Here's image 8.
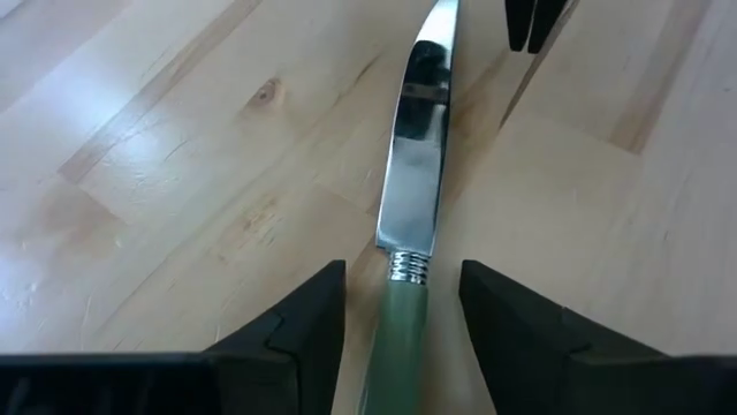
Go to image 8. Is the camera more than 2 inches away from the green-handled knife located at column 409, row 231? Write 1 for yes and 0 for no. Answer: 1
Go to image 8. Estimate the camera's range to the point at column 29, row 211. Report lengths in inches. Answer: Close to 5.2 inches.
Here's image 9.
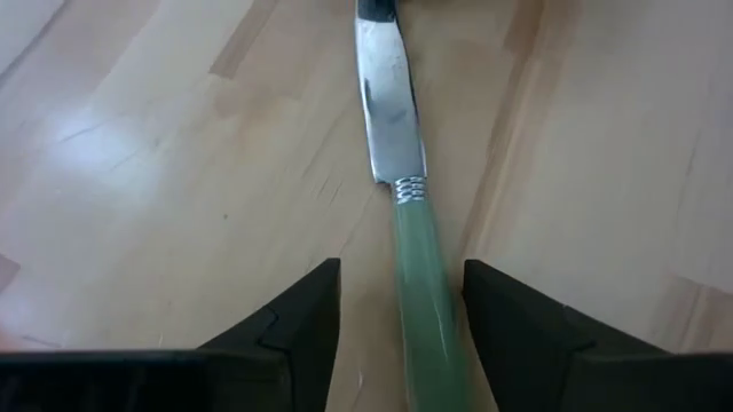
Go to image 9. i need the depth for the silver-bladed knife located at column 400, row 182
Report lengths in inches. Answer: Somewhere near 4.8 inches.
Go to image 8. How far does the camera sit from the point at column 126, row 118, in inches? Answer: The point at column 126, row 118 sits about 5.7 inches away.
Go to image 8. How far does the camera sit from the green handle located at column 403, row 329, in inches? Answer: Roughly 3.9 inches from the viewpoint.
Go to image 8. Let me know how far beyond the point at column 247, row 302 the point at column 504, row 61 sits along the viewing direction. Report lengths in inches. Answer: That's about 1.0 inches.
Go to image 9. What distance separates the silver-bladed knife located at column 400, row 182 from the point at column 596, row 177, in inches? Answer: About 2.5 inches.
